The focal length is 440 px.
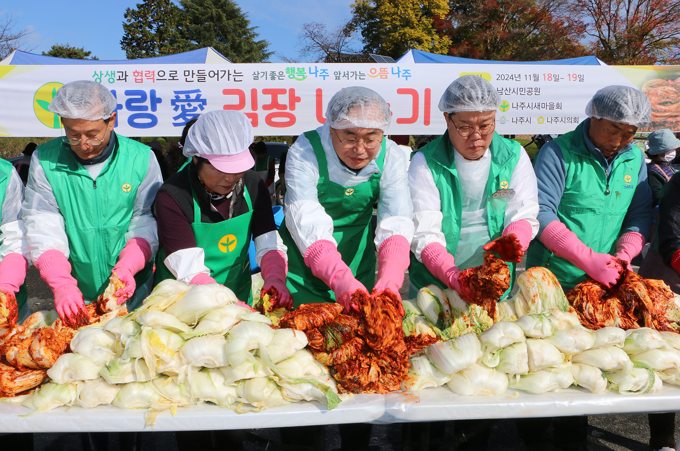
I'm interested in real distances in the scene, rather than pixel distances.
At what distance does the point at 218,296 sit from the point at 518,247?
1.31 metres

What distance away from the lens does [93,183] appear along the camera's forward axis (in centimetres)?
245

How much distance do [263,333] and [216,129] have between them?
1.00m

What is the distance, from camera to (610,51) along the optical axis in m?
20.3

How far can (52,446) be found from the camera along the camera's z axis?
299 cm

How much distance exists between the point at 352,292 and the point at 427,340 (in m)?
0.48

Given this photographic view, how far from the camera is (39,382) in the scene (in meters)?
1.81

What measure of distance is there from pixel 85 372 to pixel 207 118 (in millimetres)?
1233

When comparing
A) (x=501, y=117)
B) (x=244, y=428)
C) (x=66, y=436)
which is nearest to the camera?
(x=244, y=428)

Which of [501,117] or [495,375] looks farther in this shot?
[501,117]

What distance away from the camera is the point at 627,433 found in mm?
3080

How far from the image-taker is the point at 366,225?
2713 millimetres

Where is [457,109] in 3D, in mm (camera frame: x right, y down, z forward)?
(625, -618, 2322)

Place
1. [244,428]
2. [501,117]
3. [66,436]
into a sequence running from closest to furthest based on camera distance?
[244,428]
[66,436]
[501,117]

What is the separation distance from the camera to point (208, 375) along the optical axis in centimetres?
177

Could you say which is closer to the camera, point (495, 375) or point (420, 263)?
point (495, 375)

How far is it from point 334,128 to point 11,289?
73.4 inches

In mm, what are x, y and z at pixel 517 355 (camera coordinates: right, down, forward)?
(748, 550, 1846)

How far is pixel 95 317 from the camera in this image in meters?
2.10

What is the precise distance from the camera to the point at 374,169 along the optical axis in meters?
2.37

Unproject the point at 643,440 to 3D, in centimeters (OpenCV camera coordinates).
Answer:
(210, 148, 302)

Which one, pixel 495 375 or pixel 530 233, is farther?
pixel 530 233

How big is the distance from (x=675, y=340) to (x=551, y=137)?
1173 centimetres
